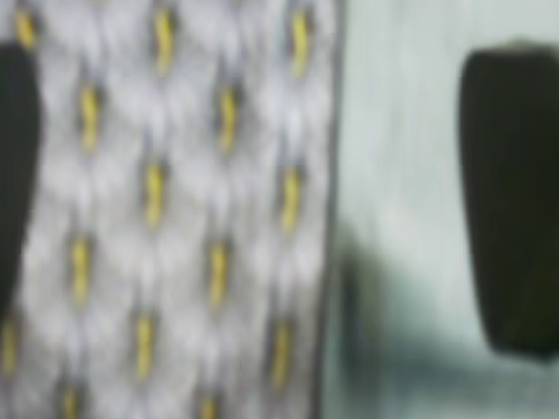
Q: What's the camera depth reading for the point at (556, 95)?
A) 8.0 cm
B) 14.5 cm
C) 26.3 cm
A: A
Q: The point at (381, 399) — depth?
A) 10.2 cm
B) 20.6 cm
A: B
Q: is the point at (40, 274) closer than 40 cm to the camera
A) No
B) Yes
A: B
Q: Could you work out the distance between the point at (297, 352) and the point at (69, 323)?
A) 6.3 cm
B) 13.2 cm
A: A
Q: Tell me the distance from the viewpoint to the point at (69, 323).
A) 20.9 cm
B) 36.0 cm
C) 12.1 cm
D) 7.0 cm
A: A
